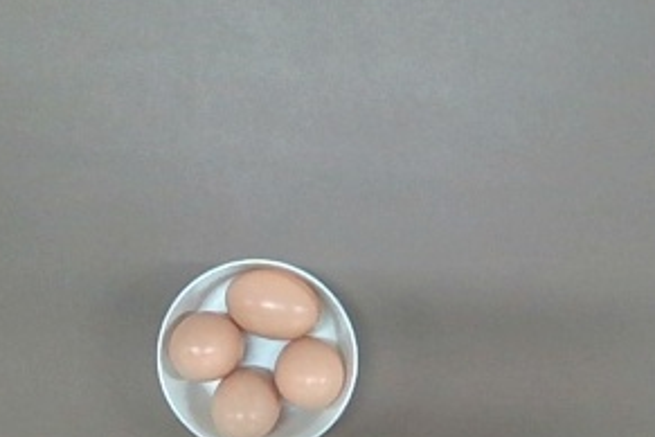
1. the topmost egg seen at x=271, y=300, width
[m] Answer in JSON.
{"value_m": 0.054}
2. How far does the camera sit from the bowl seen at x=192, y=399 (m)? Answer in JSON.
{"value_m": 0.533}
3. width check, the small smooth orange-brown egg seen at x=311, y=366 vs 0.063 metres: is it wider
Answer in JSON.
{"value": false}
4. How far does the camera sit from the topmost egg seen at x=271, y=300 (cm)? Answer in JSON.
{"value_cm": 51.3}
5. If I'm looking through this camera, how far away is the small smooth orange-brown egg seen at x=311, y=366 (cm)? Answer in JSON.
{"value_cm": 51.7}
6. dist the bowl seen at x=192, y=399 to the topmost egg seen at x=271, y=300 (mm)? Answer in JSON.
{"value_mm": 81}
